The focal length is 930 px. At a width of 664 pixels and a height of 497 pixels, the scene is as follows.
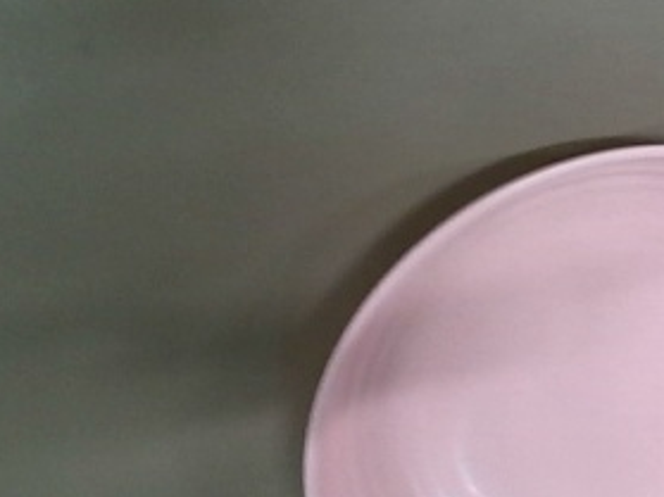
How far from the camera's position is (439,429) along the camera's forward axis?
296mm

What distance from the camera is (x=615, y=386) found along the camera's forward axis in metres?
0.299

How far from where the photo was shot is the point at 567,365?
0.963ft

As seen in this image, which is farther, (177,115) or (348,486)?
(348,486)

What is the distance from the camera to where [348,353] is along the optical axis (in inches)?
10.38

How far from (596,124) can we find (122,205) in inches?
5.39

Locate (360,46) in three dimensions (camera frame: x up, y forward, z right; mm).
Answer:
(55, 251, 8)

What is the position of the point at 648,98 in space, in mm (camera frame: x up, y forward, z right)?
(45, 265, 95)

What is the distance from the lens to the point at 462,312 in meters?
0.280

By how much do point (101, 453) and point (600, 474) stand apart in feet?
0.535

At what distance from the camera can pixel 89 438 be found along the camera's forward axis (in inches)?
11.41

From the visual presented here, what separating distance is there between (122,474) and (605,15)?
0.200 metres

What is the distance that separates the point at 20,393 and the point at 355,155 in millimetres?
118

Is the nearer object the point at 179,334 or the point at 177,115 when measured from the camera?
the point at 177,115

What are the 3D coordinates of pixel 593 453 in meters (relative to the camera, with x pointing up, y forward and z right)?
(-0.070, 0.308, 0.090)

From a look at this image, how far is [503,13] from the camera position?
0.823 feet

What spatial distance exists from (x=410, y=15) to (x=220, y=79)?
2.11 inches

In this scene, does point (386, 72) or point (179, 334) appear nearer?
point (386, 72)

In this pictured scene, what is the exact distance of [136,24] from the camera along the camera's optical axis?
0.244 metres

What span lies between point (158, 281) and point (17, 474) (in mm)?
74

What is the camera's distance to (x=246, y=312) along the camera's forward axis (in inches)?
11.00
